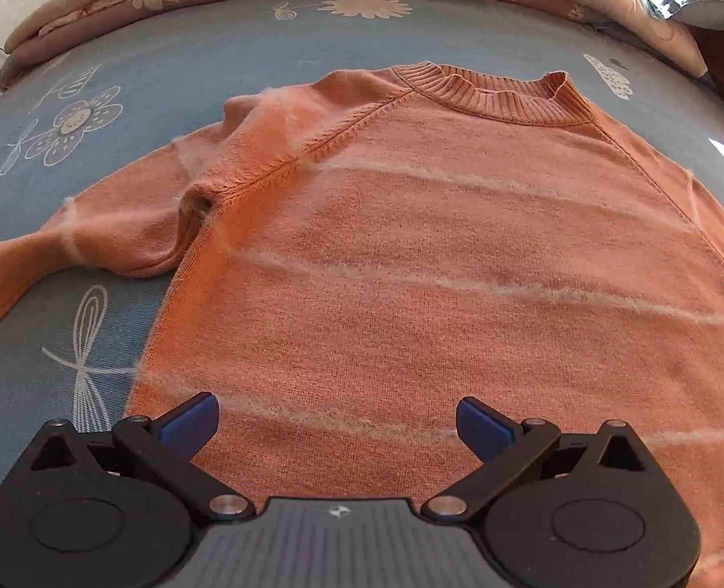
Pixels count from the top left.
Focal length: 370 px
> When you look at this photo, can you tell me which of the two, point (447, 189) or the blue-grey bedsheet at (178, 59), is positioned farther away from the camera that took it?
blue-grey bedsheet at (178, 59)
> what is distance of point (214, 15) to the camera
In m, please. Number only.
0.509
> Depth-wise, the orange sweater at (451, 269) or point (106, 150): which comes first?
orange sweater at (451, 269)
